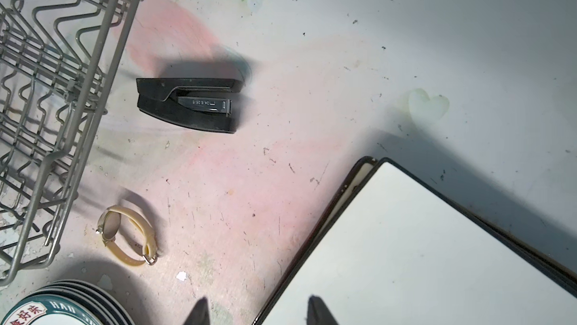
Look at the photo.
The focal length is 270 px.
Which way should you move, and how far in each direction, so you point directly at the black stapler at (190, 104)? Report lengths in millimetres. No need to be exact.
left by 62mm, then up by 15mm
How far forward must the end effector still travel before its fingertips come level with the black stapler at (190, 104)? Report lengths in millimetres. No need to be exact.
188mm
